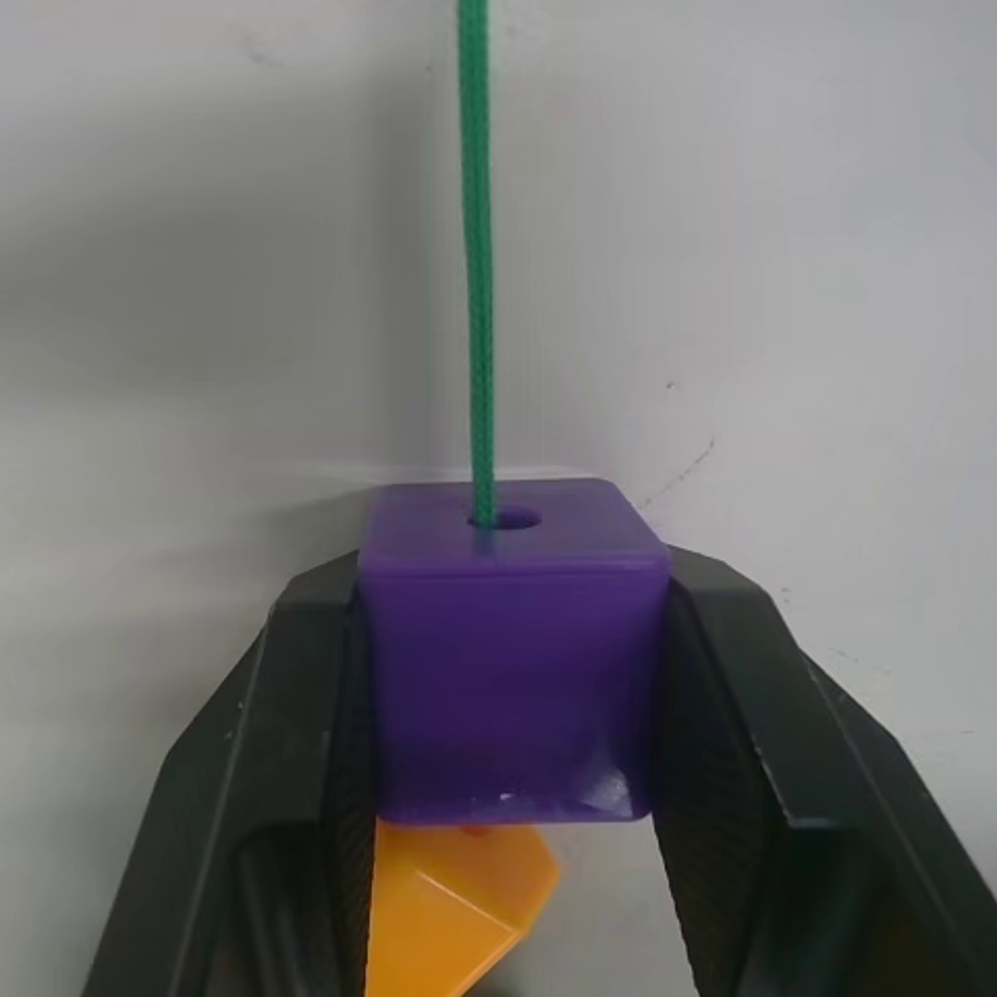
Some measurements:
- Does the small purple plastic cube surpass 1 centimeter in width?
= yes
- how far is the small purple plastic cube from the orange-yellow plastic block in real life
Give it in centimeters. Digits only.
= 3.9
